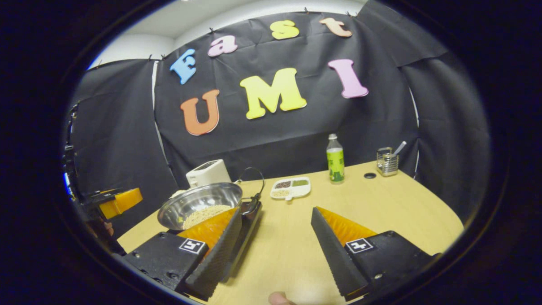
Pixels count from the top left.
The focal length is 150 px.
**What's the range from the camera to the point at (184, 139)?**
The point at (184, 139) sits about 91.9 cm away.

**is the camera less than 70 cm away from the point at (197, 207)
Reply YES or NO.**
YES

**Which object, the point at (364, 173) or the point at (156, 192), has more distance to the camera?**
The point at (156, 192), it's more distant.

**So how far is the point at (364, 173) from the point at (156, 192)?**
About 125.5 cm apart.

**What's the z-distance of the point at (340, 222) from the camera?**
The camera is 9.9 cm from the point at (340, 222).

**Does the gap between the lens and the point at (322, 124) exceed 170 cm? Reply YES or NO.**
NO

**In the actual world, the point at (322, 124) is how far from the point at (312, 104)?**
Looks like 14.2 cm.

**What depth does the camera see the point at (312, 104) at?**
It's roughly 75.5 cm from the lens.

